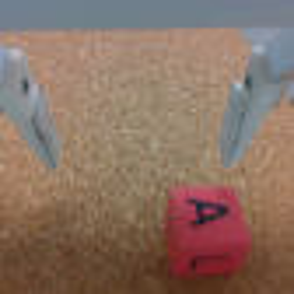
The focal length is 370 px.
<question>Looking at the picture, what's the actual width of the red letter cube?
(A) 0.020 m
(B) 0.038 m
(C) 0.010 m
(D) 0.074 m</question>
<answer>(B) 0.038 m</answer>
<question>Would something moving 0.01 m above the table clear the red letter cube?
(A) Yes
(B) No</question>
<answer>(B) No</answer>
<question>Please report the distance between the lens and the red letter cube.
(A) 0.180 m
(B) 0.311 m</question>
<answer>(A) 0.180 m</answer>
